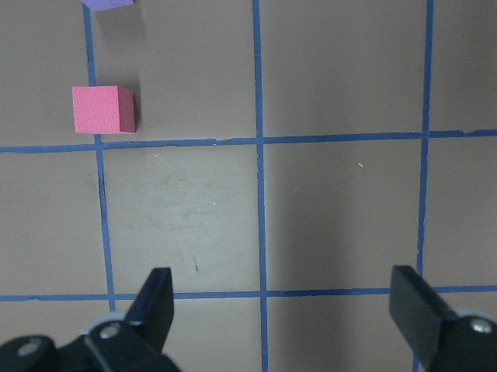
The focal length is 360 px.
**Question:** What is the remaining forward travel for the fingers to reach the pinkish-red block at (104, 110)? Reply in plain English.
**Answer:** The pinkish-red block at (104, 110) lies ahead of the gripper tips, along the gripper axis, by 33 centimeters.

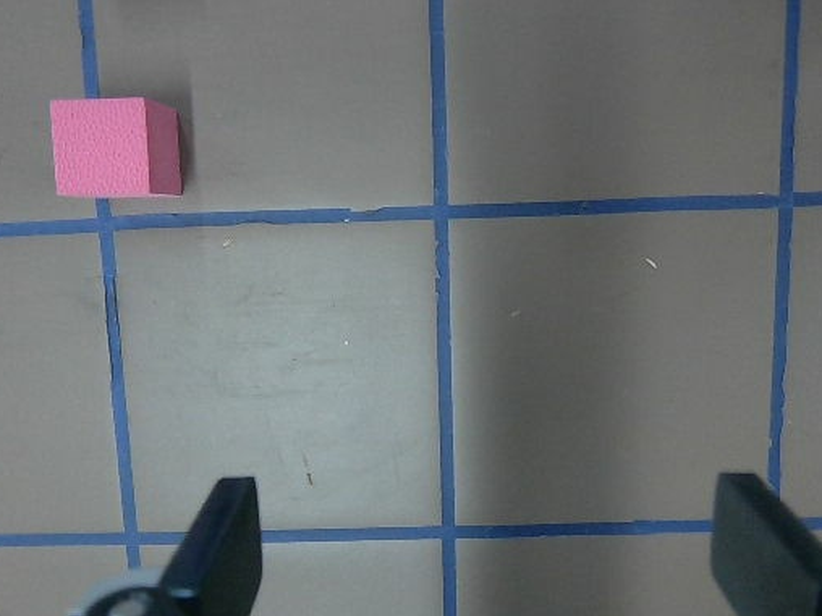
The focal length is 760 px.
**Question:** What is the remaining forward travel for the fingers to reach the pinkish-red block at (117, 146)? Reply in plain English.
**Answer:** The pinkish-red block at (117, 146) lies ahead of the gripper tips, along the gripper axis, by 33 centimeters.

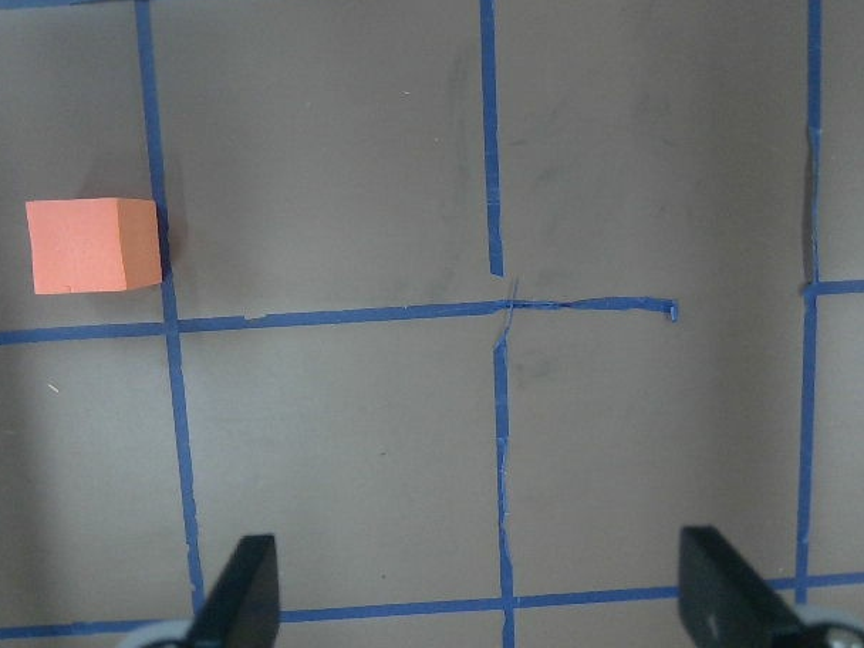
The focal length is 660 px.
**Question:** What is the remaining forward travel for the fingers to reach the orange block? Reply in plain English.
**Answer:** The orange block lies ahead of the gripper tips, along the gripper axis, by 27 centimeters.

